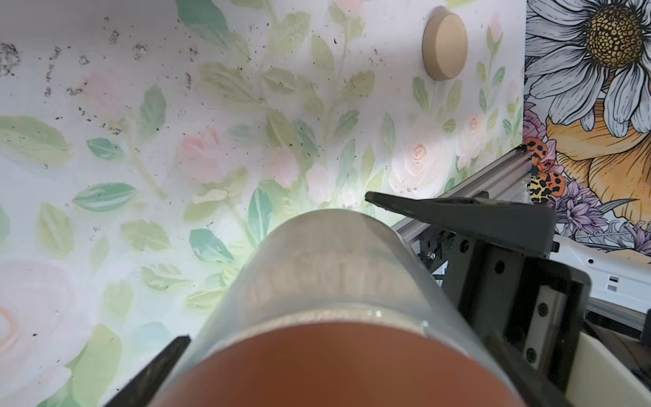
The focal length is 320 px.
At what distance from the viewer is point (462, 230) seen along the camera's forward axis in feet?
0.515

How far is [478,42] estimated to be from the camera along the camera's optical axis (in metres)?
0.483

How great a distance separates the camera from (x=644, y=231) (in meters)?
0.588

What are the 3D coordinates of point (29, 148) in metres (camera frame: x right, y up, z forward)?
(-0.187, 0.034, 0.209)

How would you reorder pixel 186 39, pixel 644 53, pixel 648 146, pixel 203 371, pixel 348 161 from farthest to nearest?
pixel 648 146 > pixel 644 53 > pixel 348 161 > pixel 186 39 > pixel 203 371

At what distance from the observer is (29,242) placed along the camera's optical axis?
0.721 feet

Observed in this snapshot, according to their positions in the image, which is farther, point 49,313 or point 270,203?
point 270,203

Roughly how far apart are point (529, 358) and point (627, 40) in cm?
65.0

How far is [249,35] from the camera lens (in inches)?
10.70

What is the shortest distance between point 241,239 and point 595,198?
71.7 centimetres

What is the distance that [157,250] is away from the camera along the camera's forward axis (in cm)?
26.7

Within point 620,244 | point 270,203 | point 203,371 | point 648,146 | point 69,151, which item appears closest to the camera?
point 203,371

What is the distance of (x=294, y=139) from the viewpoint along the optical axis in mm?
319

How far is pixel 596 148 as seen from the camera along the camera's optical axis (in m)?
0.598

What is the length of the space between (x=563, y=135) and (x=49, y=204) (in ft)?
2.652

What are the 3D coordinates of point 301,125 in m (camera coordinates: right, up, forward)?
(-0.024, 0.075, 0.321)

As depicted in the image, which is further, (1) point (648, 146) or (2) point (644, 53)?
(1) point (648, 146)

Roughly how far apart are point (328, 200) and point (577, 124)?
22.88 inches

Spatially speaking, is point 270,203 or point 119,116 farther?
point 270,203

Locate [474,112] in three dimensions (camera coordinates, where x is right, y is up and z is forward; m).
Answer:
(0.250, 0.144, 0.511)

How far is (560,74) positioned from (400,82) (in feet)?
1.443

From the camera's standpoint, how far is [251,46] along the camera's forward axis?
10.81 inches

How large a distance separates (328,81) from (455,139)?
0.863 ft
